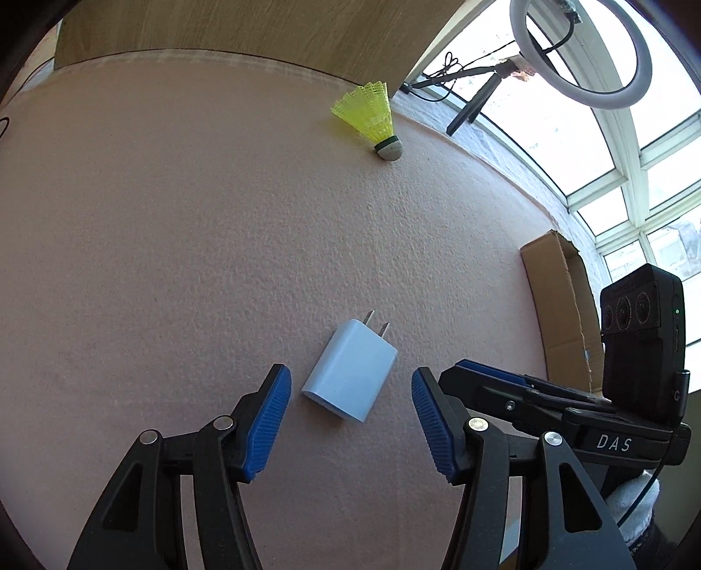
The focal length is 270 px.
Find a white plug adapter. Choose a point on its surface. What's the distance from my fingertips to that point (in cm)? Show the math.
Where the fingertips would meet: pixel (351, 368), depth ≈ 13.1 cm
White plug adapter: pixel (349, 375), depth ≈ 13.4 cm
Ahead = object depth - fingertip depth = 13.4 - 13.1 = 0.3 cm
Right of the fingertips ≈ -0.1 cm
Down from the fingertips ≈ 0.4 cm
Distance = √(ahead² + right² + down²) = √(0.3² + (-0.1)² + 0.4²) = 0.5 cm
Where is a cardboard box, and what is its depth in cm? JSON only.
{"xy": [565, 307], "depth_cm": 27.2}
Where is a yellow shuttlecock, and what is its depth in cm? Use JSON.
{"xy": [363, 108], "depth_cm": 19.8}
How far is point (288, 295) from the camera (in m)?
0.149
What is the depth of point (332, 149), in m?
0.208
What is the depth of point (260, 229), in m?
0.154
